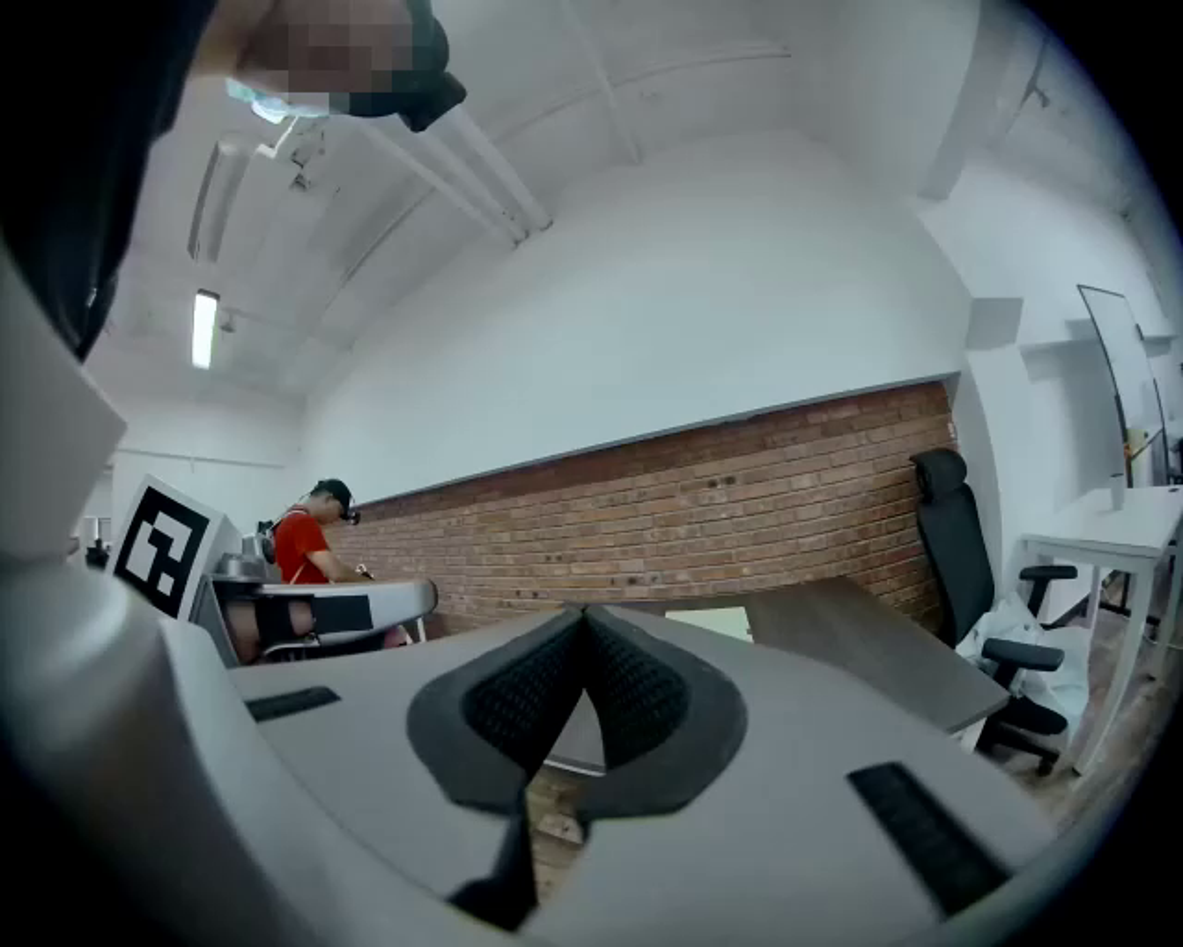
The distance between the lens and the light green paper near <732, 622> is 64.4 cm.
